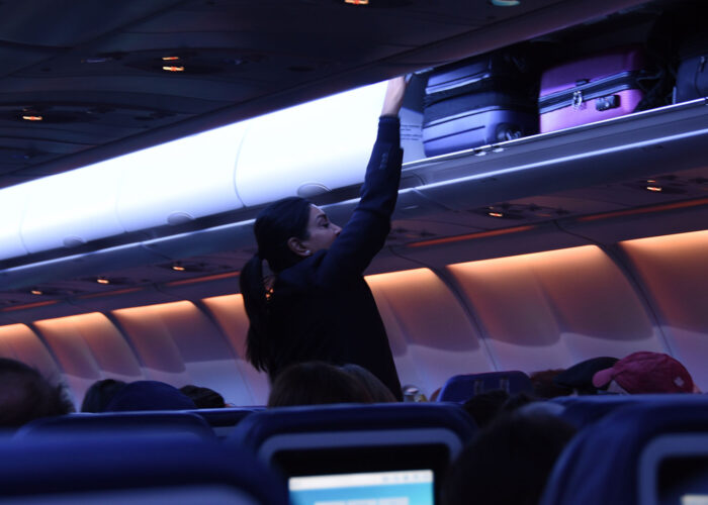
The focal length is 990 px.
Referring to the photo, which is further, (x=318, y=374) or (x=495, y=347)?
(x=495, y=347)

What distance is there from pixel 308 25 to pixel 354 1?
0.34 meters

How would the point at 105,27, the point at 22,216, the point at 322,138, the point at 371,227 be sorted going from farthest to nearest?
the point at 22,216
the point at 322,138
the point at 105,27
the point at 371,227

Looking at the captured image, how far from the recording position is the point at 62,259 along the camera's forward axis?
13062mm

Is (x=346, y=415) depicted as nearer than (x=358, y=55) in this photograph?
Yes

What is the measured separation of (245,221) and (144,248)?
2243 mm

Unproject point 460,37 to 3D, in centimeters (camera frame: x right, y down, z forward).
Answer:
(44, -89, 409)

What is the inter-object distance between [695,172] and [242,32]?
4.19m

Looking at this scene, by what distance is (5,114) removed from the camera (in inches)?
206

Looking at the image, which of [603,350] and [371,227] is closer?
[371,227]

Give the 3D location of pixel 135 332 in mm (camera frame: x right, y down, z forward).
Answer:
(-3914, 1437, 17609)

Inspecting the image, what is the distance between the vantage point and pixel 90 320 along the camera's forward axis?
61.0 ft

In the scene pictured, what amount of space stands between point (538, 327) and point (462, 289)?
1.15 metres

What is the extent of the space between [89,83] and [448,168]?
370 cm

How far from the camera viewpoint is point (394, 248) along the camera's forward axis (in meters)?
11.2

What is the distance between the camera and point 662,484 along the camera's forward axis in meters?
0.96

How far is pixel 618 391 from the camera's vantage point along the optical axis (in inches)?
214

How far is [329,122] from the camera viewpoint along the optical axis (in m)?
8.62

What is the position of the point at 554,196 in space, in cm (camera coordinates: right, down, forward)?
(162, -45, 796)

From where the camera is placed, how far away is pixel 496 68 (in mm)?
7859

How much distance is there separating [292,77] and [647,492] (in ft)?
12.8

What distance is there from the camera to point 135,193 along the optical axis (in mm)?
11172

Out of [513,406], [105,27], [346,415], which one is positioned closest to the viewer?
[346,415]
